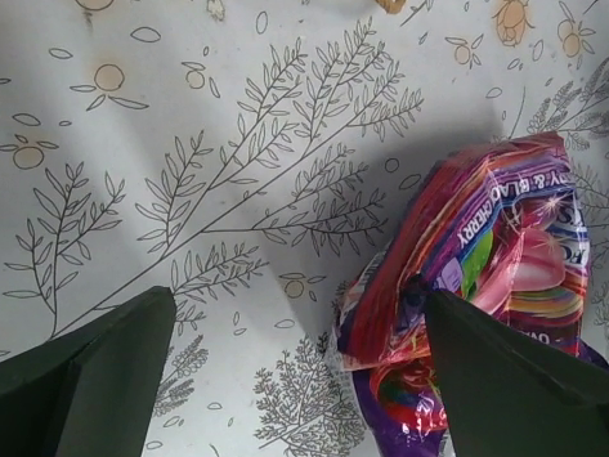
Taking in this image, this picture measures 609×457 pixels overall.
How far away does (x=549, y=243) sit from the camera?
18.0 centimetres

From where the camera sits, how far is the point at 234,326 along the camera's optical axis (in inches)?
7.26

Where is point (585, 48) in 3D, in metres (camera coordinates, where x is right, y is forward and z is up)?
(0.132, 0.233, 0.085)

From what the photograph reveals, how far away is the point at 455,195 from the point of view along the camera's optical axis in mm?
163

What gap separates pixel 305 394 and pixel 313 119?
10.9 cm

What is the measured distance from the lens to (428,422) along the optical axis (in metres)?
0.17

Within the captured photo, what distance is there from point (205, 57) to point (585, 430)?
5.80 inches

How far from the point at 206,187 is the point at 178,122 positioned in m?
0.02

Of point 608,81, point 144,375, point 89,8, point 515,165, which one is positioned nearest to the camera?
point 144,375

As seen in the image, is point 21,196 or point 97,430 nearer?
point 97,430

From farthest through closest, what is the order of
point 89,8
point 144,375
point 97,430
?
point 89,8 > point 144,375 > point 97,430

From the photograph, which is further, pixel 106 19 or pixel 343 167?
pixel 343 167

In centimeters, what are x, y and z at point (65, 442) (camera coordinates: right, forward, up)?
(-4.0, 8.3, -3.6)

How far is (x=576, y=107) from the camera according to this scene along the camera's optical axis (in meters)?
0.24

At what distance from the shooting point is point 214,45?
0.17 meters

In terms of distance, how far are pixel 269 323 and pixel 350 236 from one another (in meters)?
0.05

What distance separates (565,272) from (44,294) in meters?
0.18

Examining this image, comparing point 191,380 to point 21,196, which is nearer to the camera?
point 21,196

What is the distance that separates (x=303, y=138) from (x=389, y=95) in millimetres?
40

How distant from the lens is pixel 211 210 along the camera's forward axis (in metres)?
0.17

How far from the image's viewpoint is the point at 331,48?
182 millimetres

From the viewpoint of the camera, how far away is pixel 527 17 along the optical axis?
0.22 metres

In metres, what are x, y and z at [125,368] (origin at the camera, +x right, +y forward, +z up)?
(-0.040, 0.111, -0.031)
